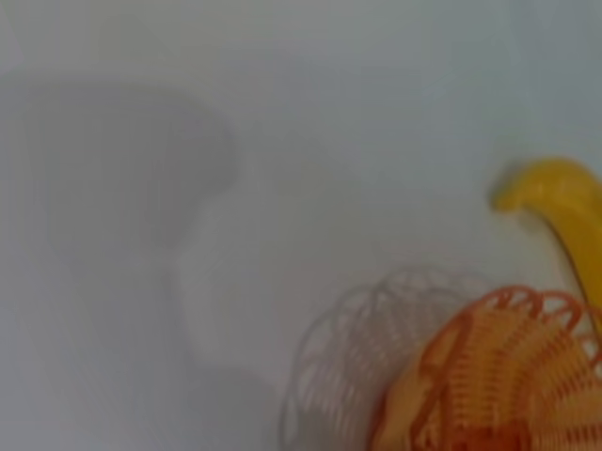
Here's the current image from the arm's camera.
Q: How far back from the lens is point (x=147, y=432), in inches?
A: 6.5 in from the camera.
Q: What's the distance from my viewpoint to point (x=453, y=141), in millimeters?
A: Somewhere near 328 mm.
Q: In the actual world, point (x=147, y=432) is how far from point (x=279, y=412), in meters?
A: That's roughly 0.049 m.
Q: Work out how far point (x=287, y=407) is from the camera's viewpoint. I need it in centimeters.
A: Point (x=287, y=407) sits about 19.9 cm away.
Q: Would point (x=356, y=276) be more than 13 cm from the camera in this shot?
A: Yes
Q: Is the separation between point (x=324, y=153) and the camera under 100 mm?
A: No
